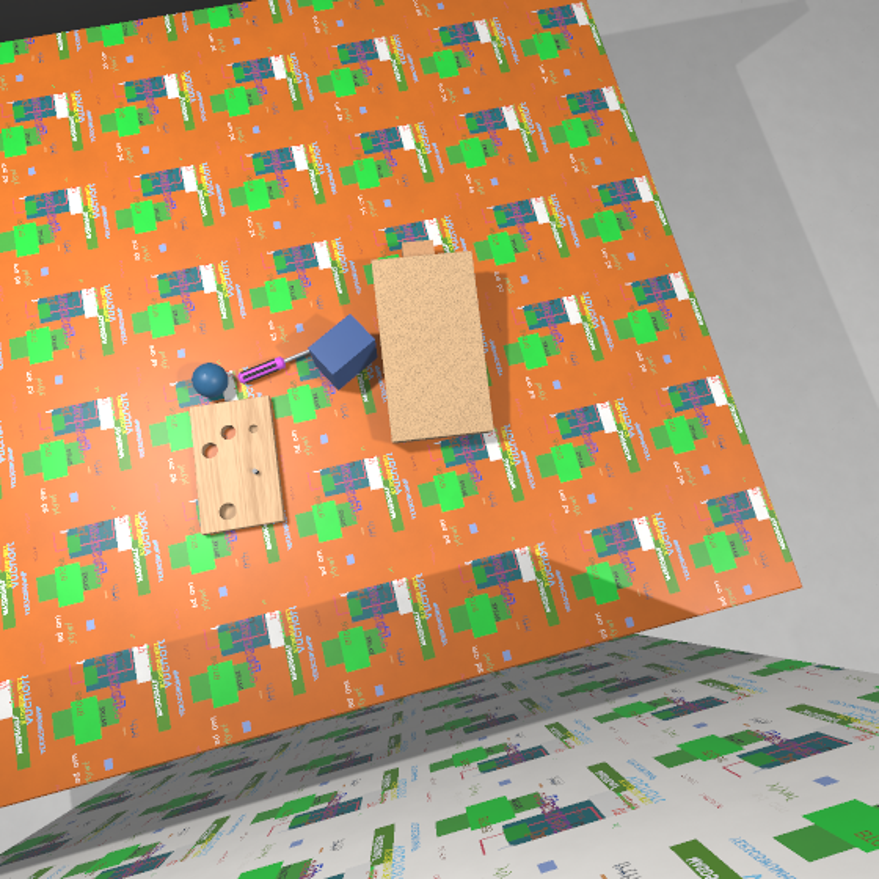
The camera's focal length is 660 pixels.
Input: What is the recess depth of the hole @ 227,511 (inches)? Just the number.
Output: 0.4
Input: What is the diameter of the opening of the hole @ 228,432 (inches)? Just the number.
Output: 0.7
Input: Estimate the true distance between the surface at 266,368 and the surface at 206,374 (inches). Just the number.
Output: 2.8
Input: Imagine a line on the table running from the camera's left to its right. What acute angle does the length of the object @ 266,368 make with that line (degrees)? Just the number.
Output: 25
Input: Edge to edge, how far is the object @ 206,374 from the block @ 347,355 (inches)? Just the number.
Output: 4.2
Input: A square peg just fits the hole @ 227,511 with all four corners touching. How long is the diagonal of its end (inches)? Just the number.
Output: 0.8
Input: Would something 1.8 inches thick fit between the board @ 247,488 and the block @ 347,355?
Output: yes
